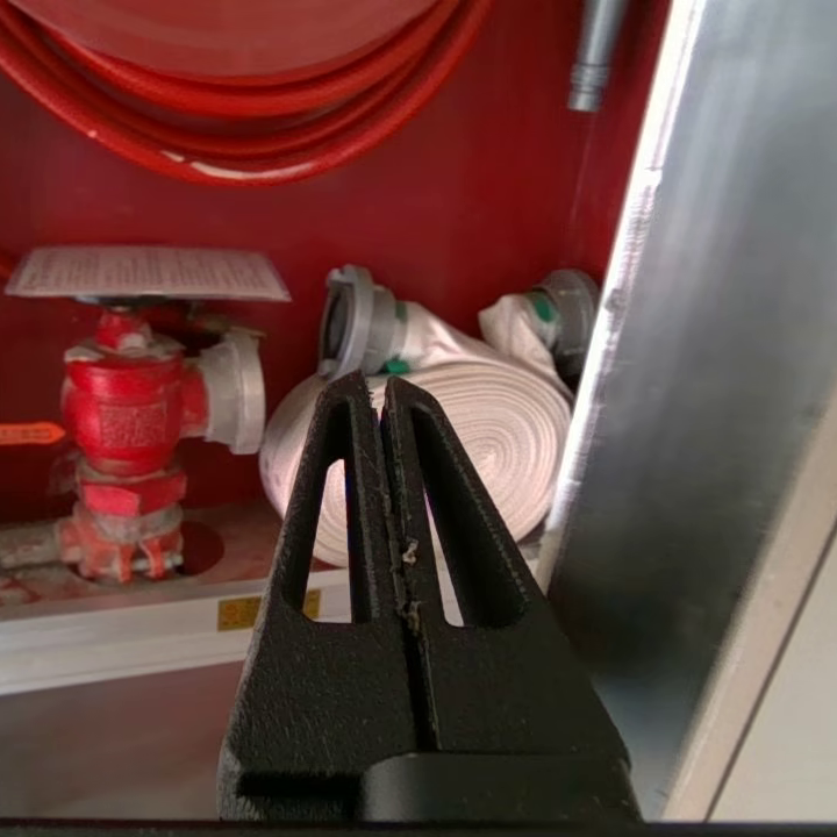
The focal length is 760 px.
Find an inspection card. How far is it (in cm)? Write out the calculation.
Location: (147, 274)
Edges: (11, 274), (278, 274)
Size in the image = 278 - 11 = 267 px
Actual size ≈ 20.4 cm
Depth = focal length * actual size / size in the image = 760 * 20.4 / 267 = 58.1 cm
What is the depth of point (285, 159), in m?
0.586
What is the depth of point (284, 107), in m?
0.541
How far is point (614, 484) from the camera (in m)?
0.690
